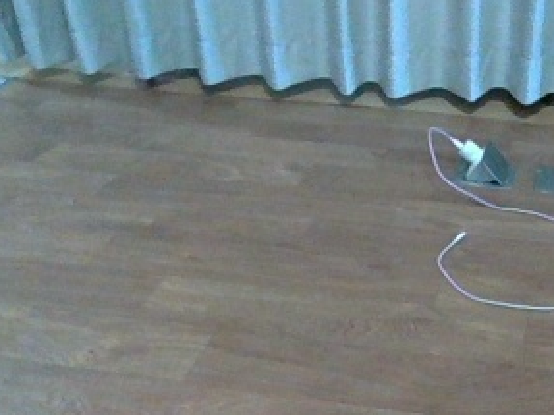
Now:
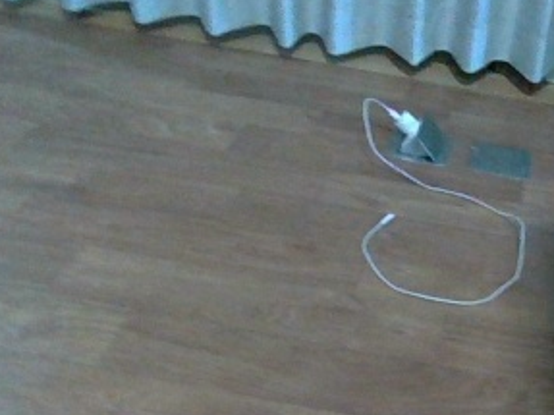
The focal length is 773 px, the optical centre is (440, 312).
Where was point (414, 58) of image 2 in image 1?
[471, 96]
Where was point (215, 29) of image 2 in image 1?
[278, 85]
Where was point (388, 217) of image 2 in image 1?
[461, 235]
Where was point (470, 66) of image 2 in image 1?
[527, 99]
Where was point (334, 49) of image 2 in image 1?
[394, 93]
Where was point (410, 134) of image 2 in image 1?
[474, 161]
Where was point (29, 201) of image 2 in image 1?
[113, 241]
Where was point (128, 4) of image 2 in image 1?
[196, 70]
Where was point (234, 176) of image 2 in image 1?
[306, 209]
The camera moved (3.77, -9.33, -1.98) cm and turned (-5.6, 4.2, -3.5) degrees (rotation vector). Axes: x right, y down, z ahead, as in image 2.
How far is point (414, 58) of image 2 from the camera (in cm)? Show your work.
Same point in image 1: (471, 96)
Lens distortion: small
Corrected for the turn = (471, 96) rotated by (5.6, -4.2, 3.5) degrees = (430, 13)
Shift in y = 13 - 58 = -45 px
Pixels from centre = 13 - 312 = -299 px
Depth = (focal length * move down - pixels from centre * move ahead) / shift = (773 * (-9.33) - (-299) * (-1.98)) / (-45) = (-7212.09 - 592.02) / (-45) = -7804.11 / (-45) = 173.4 cm
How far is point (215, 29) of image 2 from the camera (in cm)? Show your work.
Same point in image 1: (278, 85)
Lens distortion: small
Corrected for the turn = (278, 85) rotated by (5.6, -4.2, 3.5) degrees = (228, -17)
Shift in y = -17 - 29 = -46 px
Pixels from centre = -17 - 312 = -329 px
Depth = (focal length * move down - pixels from centre * move ahead) / shift = (773 * (-9.33) - (-329) * (-1.98)) / (-46) = (-7212.09 - 651.42) / (-46) = -7863.51 / (-46) = 170.9 cm
